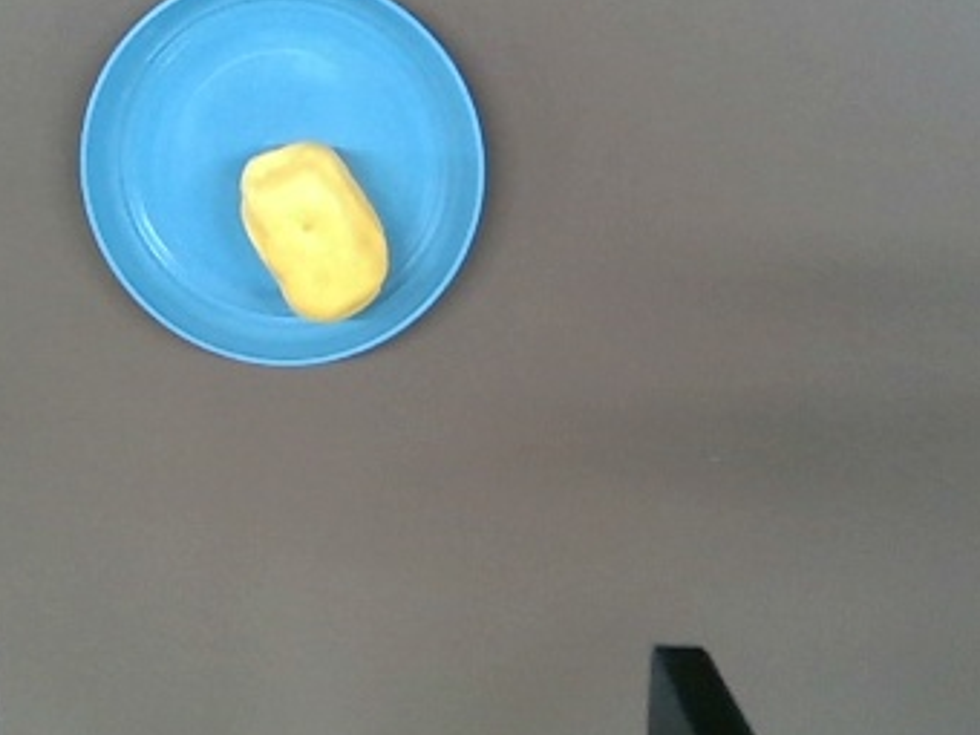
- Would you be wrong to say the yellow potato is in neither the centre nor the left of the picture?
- yes
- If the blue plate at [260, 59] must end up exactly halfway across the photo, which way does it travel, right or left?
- right
